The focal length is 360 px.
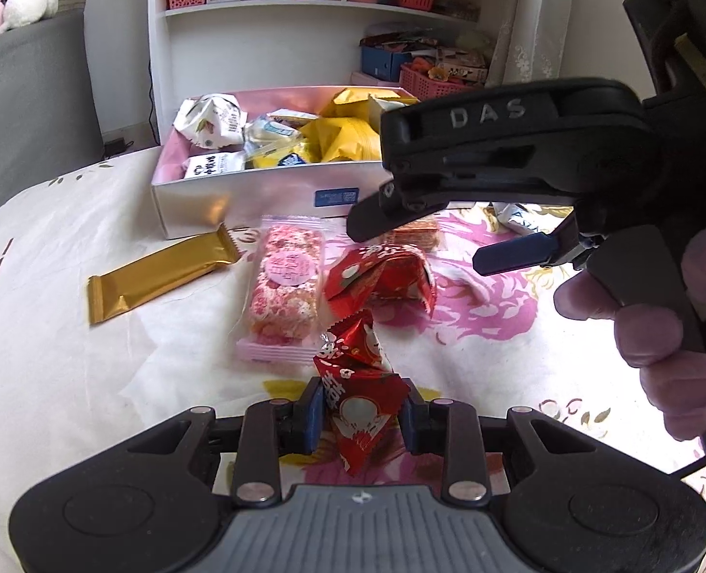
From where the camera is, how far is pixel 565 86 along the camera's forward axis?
73mm

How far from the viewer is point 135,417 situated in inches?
5.72

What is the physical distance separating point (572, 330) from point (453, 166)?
0.18 metres

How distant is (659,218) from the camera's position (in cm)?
9.0

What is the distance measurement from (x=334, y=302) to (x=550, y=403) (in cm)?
13.4

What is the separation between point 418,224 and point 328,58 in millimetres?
1115

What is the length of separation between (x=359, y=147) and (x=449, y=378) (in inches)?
6.88

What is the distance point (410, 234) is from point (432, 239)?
18mm

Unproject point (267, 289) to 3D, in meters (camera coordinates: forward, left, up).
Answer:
(0.178, 0.043, -0.001)

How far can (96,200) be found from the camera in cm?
25.5

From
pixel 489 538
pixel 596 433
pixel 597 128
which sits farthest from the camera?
pixel 596 433

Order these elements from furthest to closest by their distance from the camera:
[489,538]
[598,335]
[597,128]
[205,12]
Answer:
[205,12]
[598,335]
[597,128]
[489,538]

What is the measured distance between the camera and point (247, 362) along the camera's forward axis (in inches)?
6.91

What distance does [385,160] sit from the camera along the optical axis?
95 mm

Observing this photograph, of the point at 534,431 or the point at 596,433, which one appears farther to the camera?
the point at 596,433

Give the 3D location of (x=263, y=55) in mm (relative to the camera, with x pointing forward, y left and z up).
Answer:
(961, 291, 748)

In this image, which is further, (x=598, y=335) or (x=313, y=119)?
(x=313, y=119)

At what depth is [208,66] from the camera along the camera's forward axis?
2.999 ft

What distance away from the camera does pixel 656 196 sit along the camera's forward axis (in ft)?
0.28

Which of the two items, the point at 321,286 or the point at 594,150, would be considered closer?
the point at 594,150

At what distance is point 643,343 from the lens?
0.09m

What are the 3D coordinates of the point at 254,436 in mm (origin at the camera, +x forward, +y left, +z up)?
(79, 24, -36)

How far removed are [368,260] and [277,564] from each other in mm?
164
